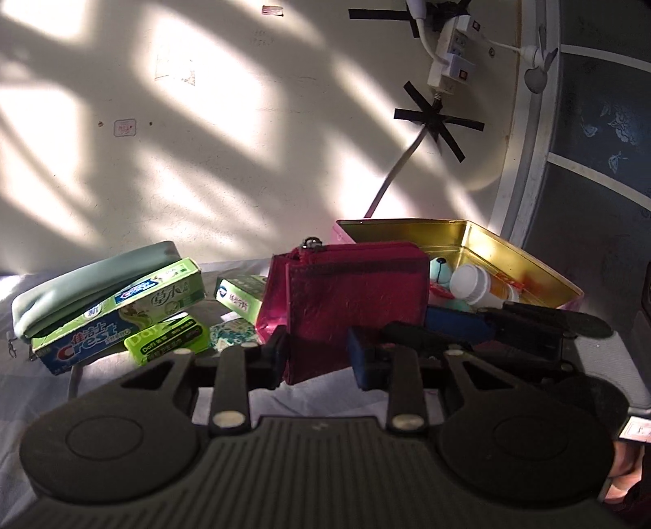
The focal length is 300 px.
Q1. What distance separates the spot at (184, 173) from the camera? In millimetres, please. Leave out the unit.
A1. 392

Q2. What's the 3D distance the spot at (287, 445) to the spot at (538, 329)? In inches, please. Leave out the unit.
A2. 6.7

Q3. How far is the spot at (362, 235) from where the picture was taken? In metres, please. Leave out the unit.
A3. 0.512

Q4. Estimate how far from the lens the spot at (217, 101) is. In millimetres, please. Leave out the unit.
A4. 361

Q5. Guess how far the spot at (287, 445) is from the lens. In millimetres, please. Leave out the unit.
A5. 53

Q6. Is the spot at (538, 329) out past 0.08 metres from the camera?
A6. yes

